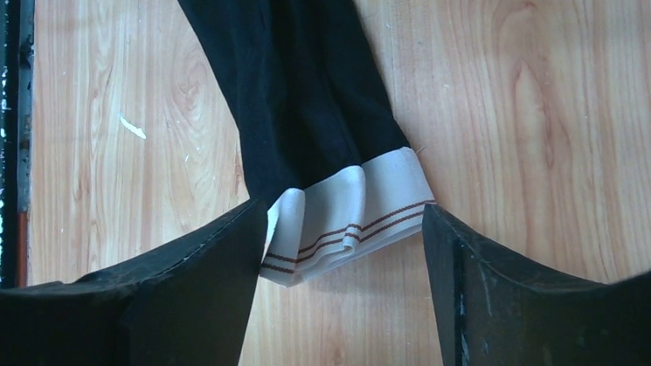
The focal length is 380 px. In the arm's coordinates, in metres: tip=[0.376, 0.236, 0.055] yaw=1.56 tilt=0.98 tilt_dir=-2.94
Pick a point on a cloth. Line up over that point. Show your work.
Cloth: at (332, 167)
Going straight down, the gripper lands at: (343, 210)
Offset right in the image ≈ -0.007 m
Offset up in the image ≈ 0.018 m
Image right, in the arm's axes = (cos(yaw), sin(yaw)) = (cos(1.56), sin(1.56)) = (0.011, 1.000)
Image up, in the arm's axes = (-sin(yaw), cos(yaw)) = (-1.000, 0.011)
Move = offset right · image right + offset up · image up = -0.007 · (0.011, 1.000) + 0.018 · (-1.000, 0.011) = (-0.018, -0.007) m
Target = tip + move = (0.376, 0.236) + (-0.018, -0.007) = (0.358, 0.229) m
Length of the move = √((-0.018)² + (-0.007)²) = 0.019 m
Lined up already (within 0.02 m)? 0.019 < 0.02, so yes
